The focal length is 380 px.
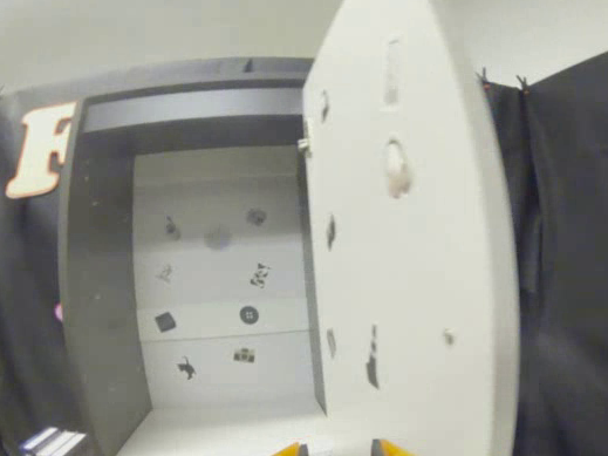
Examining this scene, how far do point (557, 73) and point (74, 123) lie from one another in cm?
130.5

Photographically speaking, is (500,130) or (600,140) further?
(500,130)

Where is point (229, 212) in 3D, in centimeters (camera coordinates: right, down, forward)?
(-16.2, -4.1, 82.4)

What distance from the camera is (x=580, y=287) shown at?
2.923 feet

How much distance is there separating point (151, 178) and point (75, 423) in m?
0.750

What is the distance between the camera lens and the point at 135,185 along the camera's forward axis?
0.809 metres

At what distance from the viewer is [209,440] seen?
525 millimetres

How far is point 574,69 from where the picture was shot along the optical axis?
0.884m

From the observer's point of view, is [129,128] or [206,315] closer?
[129,128]

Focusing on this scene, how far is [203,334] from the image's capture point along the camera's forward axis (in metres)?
0.747

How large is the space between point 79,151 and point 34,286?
1.859 ft

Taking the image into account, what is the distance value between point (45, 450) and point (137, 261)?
0.528 meters

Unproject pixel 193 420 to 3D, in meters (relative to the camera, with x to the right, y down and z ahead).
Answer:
(-0.219, 0.403, 0.619)

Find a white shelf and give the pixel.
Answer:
(217, 439)

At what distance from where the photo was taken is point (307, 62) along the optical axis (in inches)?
43.97

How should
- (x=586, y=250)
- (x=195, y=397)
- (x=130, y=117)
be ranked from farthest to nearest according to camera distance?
(x=586, y=250)
(x=195, y=397)
(x=130, y=117)

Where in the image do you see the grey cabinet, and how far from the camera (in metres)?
(98,327), 0.545 metres

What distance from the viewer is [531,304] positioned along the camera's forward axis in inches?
40.99

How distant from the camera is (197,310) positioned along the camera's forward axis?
76.0 centimetres
